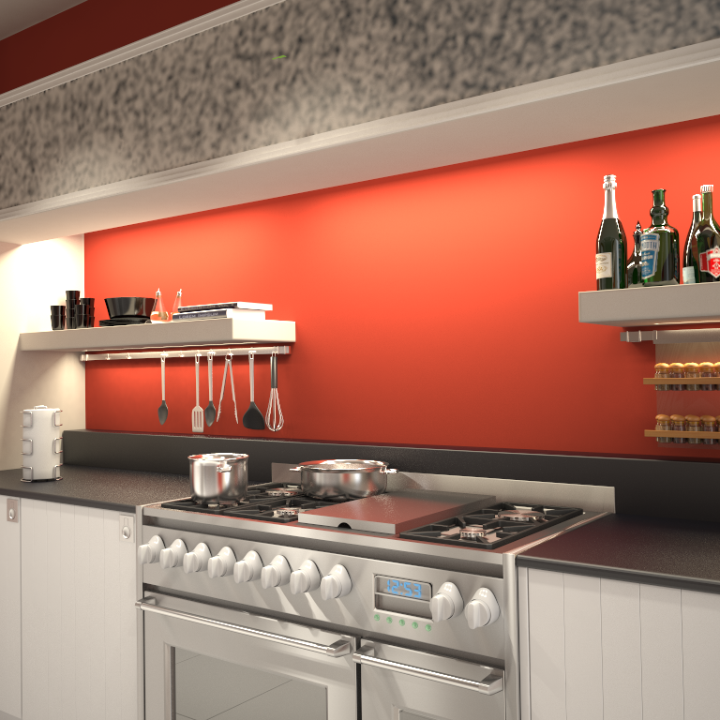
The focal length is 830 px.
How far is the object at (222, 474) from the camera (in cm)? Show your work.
Endpoints: (189, 477), (247, 477)
Physical span ≈ 19.1 cm
Span in pixels = 247 - 189 = 58 px
Depth = focal length · physical span / span in pixels = 830 · 19.1 / 58 = 273.3 cm
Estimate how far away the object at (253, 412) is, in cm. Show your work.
Endpoints: (250, 352), (262, 429)
Physical span ≈ 32.6 cm
Span in pixels = √((262 - 250)² + (429 - 352)²) = 78 px
Depth = focal length · physical span / span in pixels = 830 · 32.6 / 78 = 346.9 cm
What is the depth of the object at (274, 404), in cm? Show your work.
Endpoints: (271, 353), (279, 430)
Physical span ≈ 31.3 cm
Span in pixels = √((279 - 271)² + (430 - 353)²) = 77 px
Depth = focal length · physical span / span in pixels = 830 · 31.3 / 77 = 337.4 cm
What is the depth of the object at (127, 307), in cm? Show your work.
Endpoints: (106, 305), (154, 304)
Physical span ≈ 21.9 cm
Span in pixels = √((154 - 106)² + (305 - 304)²) = 48 px
Depth = focal length · physical span / span in pixels = 830 · 21.9 / 48 = 378.7 cm
